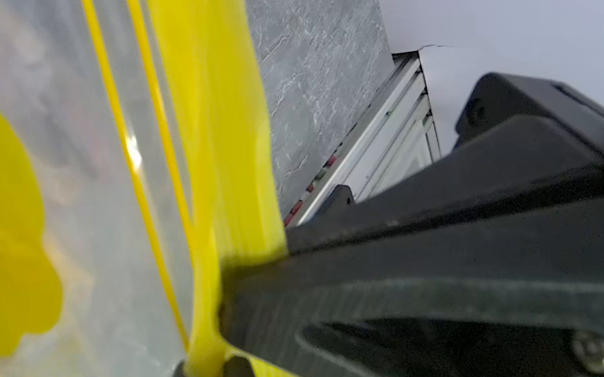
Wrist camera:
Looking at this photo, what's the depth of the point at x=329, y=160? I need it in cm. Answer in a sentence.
The point at x=329, y=160 sits 43.1 centimeters from the camera.
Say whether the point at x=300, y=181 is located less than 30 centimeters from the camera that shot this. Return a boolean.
False
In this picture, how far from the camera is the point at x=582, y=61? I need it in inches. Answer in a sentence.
The camera sees the point at x=582, y=61 at a depth of 19.6 inches.
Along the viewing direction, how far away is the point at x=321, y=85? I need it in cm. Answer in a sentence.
From the viewpoint of this photo, the point at x=321, y=85 is 40.7 centimeters away.
